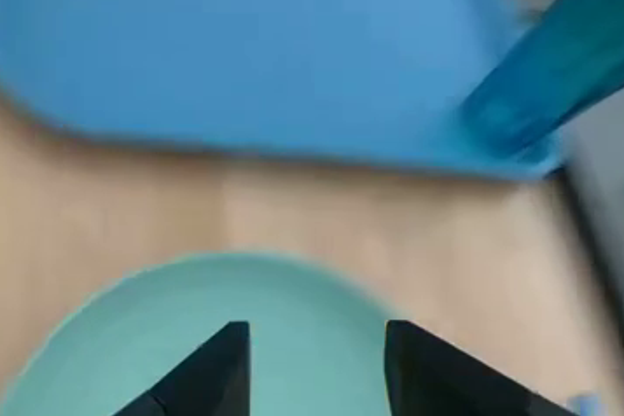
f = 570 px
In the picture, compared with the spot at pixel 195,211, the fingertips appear lower.
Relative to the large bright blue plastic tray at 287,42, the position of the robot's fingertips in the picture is lower.
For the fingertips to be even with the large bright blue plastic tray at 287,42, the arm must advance 340 mm.
